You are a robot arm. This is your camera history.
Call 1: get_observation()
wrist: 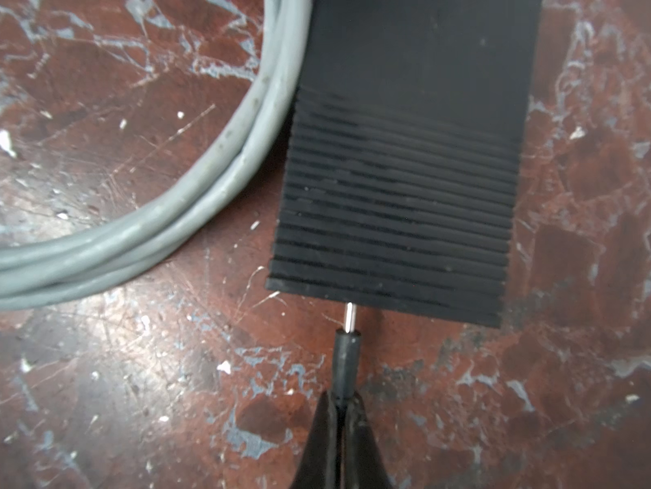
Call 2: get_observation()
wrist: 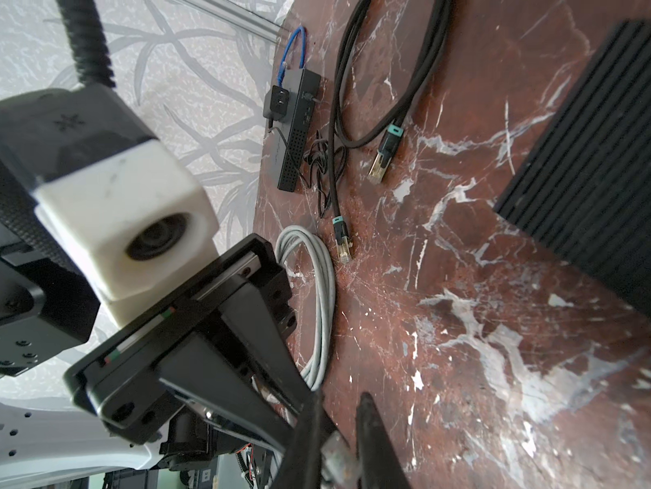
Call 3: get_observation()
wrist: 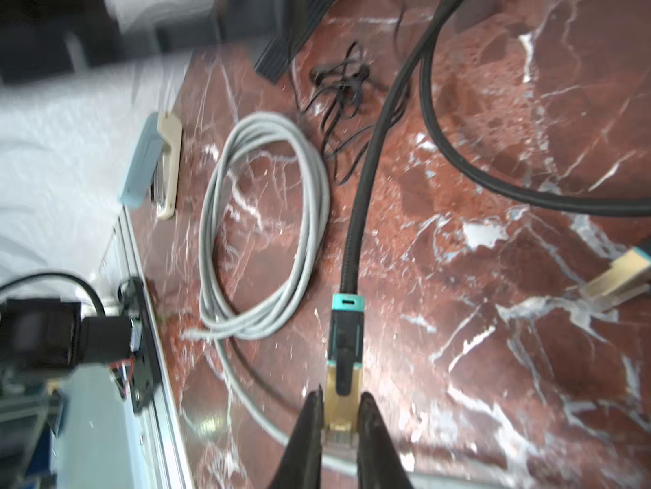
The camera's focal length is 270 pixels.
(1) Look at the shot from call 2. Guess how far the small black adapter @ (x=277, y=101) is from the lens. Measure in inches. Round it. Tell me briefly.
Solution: About 17 in from the camera.
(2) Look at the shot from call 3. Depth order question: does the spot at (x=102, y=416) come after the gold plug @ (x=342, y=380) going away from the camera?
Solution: Yes
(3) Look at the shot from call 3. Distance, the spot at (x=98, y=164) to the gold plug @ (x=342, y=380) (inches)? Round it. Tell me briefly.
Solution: approx 26 in
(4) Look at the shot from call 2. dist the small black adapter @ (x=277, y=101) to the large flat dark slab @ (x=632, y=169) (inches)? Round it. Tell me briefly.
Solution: About 17 in apart.
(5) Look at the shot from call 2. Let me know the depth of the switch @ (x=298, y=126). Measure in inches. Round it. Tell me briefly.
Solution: 16 in or so.
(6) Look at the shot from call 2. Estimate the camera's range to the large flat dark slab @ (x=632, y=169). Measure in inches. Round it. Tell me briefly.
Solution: That's 3 in.
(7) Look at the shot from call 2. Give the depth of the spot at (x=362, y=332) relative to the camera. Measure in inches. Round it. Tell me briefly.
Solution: 9 in from the camera.
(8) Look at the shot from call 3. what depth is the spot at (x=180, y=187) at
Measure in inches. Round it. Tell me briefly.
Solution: Its depth is about 17 in.
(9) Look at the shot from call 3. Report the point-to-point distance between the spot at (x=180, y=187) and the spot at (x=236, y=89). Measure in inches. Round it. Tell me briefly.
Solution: They're about 6 in apart.
